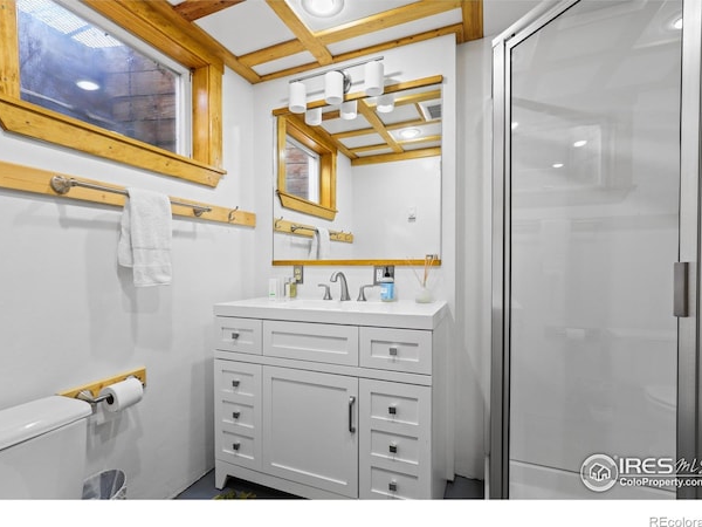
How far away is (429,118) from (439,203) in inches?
16.9

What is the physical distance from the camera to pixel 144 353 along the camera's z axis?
4.94 ft

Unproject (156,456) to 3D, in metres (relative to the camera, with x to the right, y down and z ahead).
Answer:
(-0.88, 0.87, 1.54)

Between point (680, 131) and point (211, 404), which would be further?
point (211, 404)

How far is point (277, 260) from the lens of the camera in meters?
2.07

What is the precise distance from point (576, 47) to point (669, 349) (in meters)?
1.12

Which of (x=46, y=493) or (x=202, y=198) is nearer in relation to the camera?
(x=46, y=493)

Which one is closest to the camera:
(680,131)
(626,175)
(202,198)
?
(680,131)

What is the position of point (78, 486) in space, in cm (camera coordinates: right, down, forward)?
(-84, 69, 106)

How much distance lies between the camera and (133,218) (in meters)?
1.34

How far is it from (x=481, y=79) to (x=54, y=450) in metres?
2.26

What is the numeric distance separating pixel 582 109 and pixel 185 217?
1795 millimetres

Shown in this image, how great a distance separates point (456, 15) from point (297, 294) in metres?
1.62

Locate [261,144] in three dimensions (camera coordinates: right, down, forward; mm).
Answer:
(-558, -740, 2129)

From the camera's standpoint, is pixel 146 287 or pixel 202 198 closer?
pixel 146 287

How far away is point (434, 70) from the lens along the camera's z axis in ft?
5.62

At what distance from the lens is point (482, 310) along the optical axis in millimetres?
1733

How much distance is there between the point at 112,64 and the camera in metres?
1.51

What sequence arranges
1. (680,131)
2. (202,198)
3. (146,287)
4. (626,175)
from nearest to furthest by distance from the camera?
(680,131) < (626,175) < (146,287) < (202,198)

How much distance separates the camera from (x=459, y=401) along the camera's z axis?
177 centimetres

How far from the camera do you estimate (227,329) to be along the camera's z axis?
1608 millimetres

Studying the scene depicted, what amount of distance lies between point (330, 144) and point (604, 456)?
6.41 ft

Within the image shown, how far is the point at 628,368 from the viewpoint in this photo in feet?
4.38
